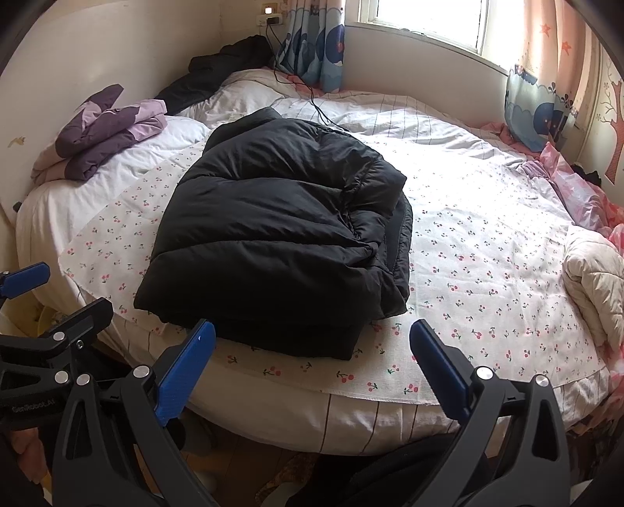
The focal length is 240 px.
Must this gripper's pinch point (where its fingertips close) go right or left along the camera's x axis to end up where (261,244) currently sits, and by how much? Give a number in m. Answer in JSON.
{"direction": "left", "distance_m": 0.043}

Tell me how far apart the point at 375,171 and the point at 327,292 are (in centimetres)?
18.1

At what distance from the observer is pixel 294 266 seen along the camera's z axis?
7.46 inches

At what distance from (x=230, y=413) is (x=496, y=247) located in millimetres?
530

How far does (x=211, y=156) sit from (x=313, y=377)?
30.1 centimetres

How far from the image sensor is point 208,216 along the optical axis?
207 mm

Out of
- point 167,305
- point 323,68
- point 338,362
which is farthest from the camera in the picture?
point 323,68

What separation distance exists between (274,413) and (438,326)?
238mm

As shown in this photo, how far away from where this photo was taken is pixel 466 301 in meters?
0.315

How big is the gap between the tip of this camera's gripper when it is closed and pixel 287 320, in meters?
0.079

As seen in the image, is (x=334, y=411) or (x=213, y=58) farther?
(x=213, y=58)

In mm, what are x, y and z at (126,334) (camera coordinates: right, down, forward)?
(-273, 117, 261)

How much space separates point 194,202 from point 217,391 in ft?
0.693

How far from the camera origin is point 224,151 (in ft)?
0.947

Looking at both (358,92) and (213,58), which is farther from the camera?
(358,92)

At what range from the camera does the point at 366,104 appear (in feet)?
2.875

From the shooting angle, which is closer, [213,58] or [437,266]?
[437,266]

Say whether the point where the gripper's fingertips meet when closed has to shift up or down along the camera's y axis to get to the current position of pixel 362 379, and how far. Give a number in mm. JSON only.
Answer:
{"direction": "down", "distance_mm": 101}

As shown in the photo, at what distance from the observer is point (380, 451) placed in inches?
8.55

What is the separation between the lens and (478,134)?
82.6cm

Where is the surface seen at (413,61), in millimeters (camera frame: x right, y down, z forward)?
(477, -914, 794)

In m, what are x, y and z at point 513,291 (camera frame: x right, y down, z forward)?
(0.349, 0.064, 0.310)

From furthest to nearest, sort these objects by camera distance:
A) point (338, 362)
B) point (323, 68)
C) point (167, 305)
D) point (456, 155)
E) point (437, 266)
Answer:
point (323, 68) > point (456, 155) > point (437, 266) > point (338, 362) > point (167, 305)

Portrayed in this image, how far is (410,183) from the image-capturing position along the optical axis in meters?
0.551

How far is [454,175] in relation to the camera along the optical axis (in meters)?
0.590

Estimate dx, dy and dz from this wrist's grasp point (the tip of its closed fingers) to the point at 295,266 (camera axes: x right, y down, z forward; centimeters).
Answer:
(-1.5, -2.7, 6.0)

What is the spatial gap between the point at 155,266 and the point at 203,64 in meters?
0.987
